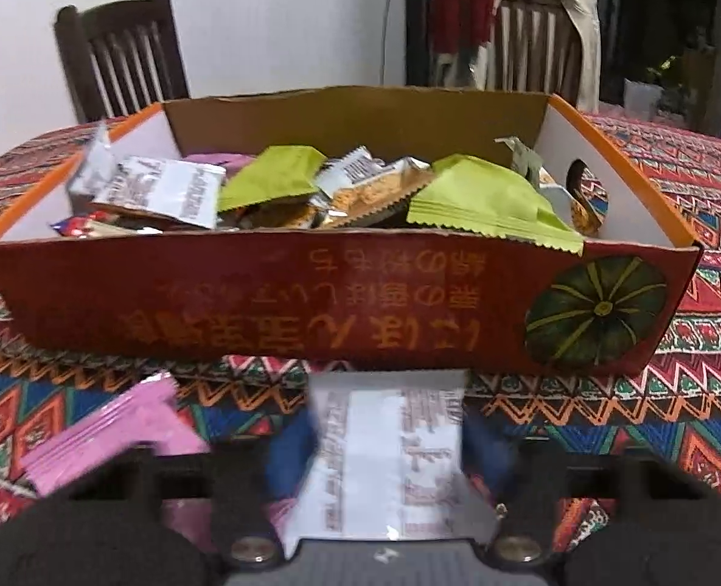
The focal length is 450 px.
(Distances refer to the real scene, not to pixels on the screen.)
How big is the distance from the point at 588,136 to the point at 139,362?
282mm

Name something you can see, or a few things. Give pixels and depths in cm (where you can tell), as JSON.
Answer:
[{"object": "orange cardboard box", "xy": [326, 297], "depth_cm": 16.1}, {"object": "pink packet", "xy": [107, 437]}, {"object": "white snack packet", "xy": [387, 455], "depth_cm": 11.7}]

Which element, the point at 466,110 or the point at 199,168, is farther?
the point at 466,110

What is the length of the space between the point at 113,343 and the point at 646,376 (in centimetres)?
25.2

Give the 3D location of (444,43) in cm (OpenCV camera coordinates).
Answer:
(26.0, -81.1, 129.1)

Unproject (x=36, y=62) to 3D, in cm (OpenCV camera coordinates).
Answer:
(-60.9, -43.1, 59.9)

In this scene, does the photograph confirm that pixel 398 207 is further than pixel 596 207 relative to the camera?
No

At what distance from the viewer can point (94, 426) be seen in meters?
0.146

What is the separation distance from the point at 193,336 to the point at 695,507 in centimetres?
18.2

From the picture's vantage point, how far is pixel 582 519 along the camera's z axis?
127 mm

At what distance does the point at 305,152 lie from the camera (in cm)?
30.7

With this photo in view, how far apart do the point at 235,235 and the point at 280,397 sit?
71 mm

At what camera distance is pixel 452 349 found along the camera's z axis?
174mm

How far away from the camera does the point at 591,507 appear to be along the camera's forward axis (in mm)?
130

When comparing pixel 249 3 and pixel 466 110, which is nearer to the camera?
pixel 466 110

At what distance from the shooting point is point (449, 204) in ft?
0.477

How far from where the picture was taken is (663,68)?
8.933ft

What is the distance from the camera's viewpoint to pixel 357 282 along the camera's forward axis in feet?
0.509
